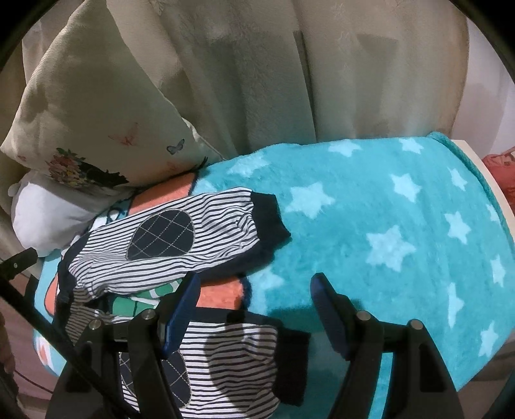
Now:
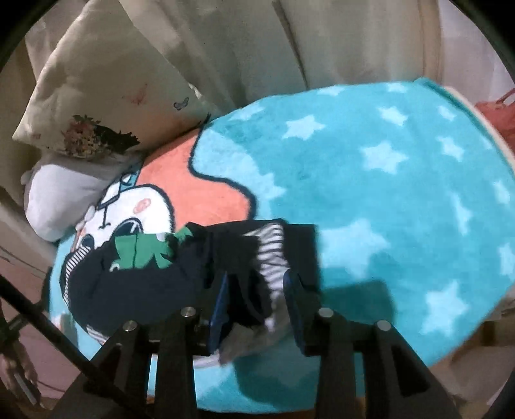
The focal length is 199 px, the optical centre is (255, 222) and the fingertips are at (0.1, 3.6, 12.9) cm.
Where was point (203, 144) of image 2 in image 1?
[196, 197]
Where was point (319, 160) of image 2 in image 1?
[322, 244]
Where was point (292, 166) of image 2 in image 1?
[293, 252]
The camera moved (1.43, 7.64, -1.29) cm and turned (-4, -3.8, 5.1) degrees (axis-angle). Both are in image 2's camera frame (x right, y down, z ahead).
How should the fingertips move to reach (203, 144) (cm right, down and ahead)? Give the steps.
Match in image 1: (196, 197)
Lens distortion: too large to triangulate
Depth ≈ 28.7 cm
Right of the camera ≈ -8.2 cm
Down from the camera ≈ -12.2 cm
Offset = (right, down, depth) − fingertips = (-8.2, -12.2, 28.7) − (0.1, 3.6, 12.9) = (-8.3, -15.8, 15.8) cm
Between the fingers? no
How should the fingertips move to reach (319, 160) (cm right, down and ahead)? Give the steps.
Match in image 1: (322, 244)
Lens distortion: too large to triangulate
Depth ≈ 21.4 cm
Right of the camera ≈ 7.4 cm
Down from the camera ≈ -7.2 cm
Offset = (right, down, depth) − fingertips = (7.4, -7.2, 21.4) − (0.1, 3.6, 12.9) = (7.3, -10.8, 8.5) cm
Between the fingers? no
